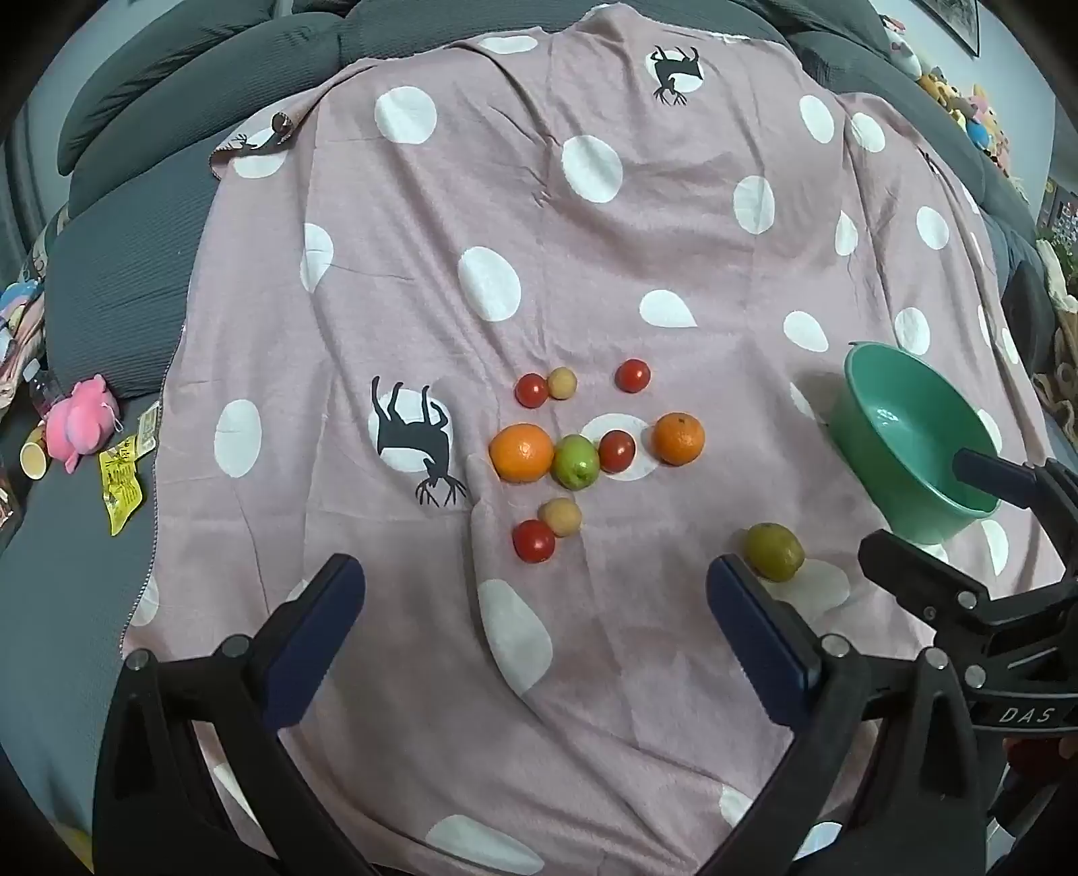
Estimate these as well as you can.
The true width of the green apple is 3 cm.
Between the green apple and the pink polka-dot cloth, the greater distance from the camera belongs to the pink polka-dot cloth.
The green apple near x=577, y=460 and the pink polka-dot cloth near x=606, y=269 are 23 cm apart.
